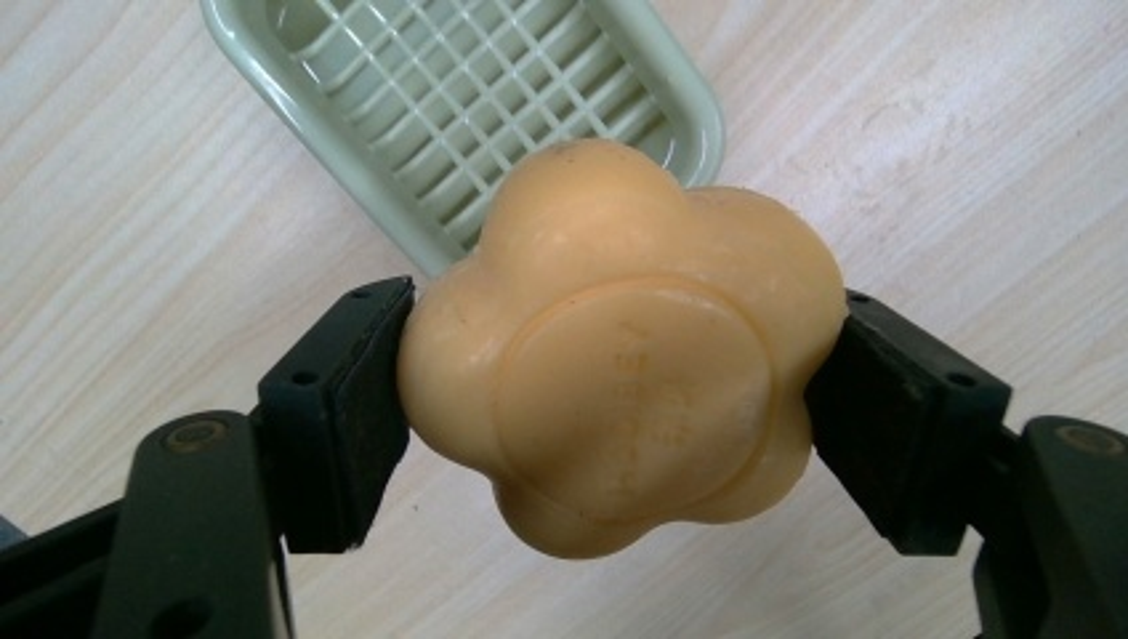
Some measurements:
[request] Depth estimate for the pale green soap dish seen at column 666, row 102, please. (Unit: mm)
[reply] Depth: 158 millimeters.
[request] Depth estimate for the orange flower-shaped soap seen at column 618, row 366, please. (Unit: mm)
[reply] Depth: 75 millimeters.
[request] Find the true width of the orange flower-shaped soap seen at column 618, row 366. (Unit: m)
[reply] About 0.062 meters, judging by the image.
